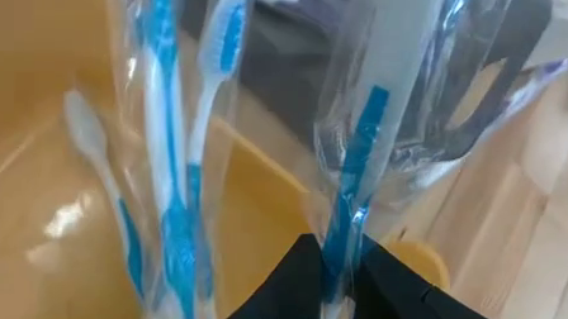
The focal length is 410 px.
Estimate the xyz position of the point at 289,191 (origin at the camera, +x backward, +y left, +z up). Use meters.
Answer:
(-0.181, -0.003, -0.014)

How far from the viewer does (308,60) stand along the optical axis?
0.227m

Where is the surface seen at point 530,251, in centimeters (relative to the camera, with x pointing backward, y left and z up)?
(-28.3, -17.7, -6.6)

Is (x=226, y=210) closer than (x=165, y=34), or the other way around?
(x=165, y=34)

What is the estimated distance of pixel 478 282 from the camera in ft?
0.858

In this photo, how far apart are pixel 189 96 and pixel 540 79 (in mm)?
285

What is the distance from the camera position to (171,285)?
15.5 cm

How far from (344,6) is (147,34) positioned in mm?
116

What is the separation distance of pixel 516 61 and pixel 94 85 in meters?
0.206

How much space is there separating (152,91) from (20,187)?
87 millimetres

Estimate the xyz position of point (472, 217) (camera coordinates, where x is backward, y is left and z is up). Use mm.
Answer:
(-270, -128, -39)

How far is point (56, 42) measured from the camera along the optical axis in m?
0.160

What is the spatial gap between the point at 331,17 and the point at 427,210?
0.133 metres

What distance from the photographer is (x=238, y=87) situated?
0.751 ft

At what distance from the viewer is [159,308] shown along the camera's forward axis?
159mm

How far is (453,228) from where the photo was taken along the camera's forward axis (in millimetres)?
263

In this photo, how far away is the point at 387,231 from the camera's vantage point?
0.245 meters

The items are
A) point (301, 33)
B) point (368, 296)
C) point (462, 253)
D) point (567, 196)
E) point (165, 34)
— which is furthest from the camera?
point (567, 196)

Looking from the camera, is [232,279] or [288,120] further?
[288,120]

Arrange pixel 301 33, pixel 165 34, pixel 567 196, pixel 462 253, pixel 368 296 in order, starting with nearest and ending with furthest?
pixel 368 296
pixel 165 34
pixel 301 33
pixel 462 253
pixel 567 196

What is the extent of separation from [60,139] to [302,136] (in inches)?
4.75

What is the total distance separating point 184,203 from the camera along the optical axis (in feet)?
0.505
